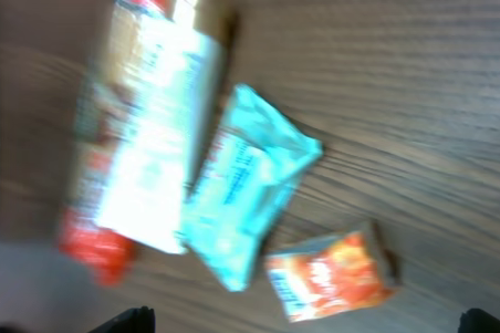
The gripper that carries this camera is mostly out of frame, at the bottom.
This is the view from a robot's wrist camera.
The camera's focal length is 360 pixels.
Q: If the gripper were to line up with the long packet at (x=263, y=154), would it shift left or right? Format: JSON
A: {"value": "left"}
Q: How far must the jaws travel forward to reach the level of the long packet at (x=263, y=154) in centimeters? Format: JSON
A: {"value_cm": 16.0}
